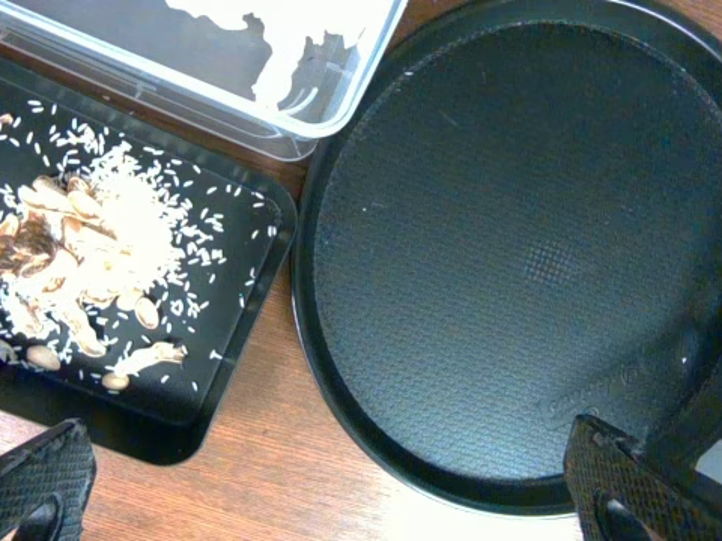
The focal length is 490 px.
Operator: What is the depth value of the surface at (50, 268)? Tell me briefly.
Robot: The distance between the lens and the surface at (50, 268) is 29 centimetres.
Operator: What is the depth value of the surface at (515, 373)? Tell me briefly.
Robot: The distance between the lens and the surface at (515, 373) is 36 centimetres.
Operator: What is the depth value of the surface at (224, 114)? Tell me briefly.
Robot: The distance between the lens and the surface at (224, 114) is 30 centimetres.
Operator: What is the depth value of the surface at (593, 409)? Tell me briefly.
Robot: The distance between the lens and the surface at (593, 409) is 37 centimetres.
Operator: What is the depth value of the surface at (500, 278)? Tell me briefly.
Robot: The distance between the lens and the surface at (500, 278) is 35 centimetres.
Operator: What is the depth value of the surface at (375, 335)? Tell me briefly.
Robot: The distance between the lens and the surface at (375, 335) is 34 centimetres.
